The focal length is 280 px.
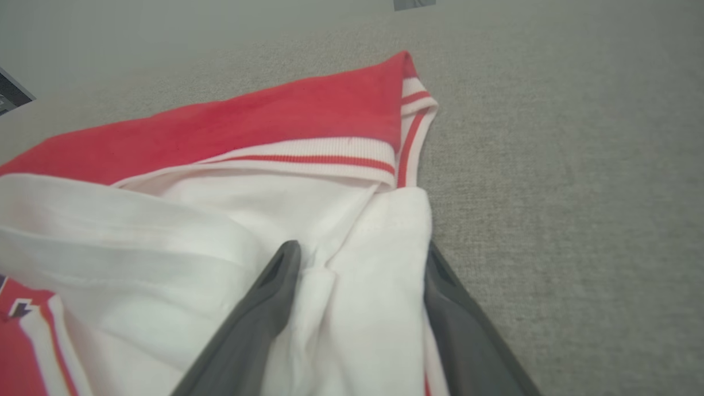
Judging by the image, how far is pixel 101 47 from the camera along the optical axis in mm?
640

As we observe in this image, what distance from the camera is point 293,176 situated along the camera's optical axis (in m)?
0.12

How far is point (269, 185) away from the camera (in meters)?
0.12

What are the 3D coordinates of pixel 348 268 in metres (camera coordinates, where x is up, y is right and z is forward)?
(-0.024, -0.001, 0.094)

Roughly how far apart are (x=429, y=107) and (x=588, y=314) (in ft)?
0.34

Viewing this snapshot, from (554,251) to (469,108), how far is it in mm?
76

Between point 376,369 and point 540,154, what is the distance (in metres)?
0.10

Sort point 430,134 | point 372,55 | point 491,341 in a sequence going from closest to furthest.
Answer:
point 491,341
point 430,134
point 372,55

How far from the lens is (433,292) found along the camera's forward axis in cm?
7.8

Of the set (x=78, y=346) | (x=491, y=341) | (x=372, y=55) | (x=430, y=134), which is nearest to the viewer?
(x=491, y=341)

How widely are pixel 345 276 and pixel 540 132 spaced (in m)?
0.10

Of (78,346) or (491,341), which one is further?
(78,346)

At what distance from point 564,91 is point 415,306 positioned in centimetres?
12.1

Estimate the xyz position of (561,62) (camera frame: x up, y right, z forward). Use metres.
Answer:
(0.067, 0.103, 0.142)

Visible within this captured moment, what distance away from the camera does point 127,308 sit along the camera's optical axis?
9.5cm

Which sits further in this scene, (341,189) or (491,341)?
(341,189)

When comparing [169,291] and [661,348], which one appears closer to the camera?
[661,348]

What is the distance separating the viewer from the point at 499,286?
0.281ft

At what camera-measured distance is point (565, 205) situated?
96 mm

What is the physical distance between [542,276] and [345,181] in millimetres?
74

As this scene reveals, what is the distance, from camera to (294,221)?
0.355 ft

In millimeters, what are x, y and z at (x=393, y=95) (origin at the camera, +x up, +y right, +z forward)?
(45, 18, 129)

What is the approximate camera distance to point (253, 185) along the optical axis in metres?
0.12
